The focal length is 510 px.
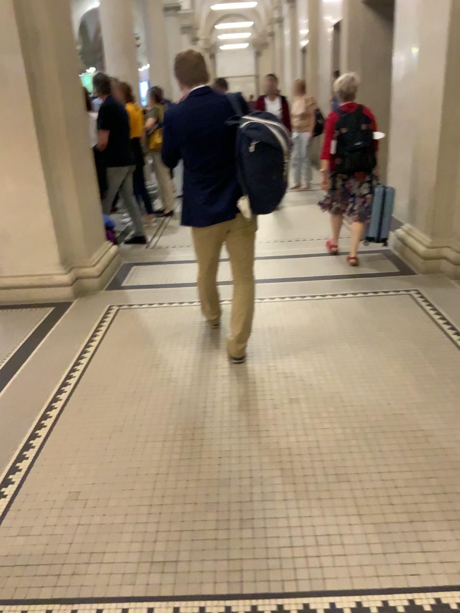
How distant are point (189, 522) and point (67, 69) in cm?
356

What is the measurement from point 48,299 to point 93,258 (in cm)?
57

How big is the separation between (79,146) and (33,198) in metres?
0.64

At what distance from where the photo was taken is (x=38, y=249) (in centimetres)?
418

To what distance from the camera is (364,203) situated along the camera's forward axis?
450cm

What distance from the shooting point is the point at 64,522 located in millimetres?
1935

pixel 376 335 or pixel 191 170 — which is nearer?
pixel 191 170

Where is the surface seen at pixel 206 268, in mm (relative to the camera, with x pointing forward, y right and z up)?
(3107, -152, 222)

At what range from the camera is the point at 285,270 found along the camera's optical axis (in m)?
4.55

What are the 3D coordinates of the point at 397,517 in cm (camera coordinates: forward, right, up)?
(187, 61, -78)

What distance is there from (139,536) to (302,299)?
2.42 meters

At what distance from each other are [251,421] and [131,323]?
1523 millimetres

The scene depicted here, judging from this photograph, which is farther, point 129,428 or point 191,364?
point 191,364

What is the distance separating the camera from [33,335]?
360 centimetres

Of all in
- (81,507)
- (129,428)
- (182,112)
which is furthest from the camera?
(182,112)

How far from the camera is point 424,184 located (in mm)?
4324

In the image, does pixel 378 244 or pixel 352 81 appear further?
pixel 378 244

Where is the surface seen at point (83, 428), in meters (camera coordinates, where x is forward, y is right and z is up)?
(2.49, -0.72, -0.61)

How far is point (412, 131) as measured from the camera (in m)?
4.40

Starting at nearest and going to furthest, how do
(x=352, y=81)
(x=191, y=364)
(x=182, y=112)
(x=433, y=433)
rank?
(x=433, y=433) → (x=182, y=112) → (x=191, y=364) → (x=352, y=81)

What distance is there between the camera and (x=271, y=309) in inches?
148

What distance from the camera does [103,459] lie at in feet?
7.43

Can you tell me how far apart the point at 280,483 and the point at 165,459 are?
0.52m
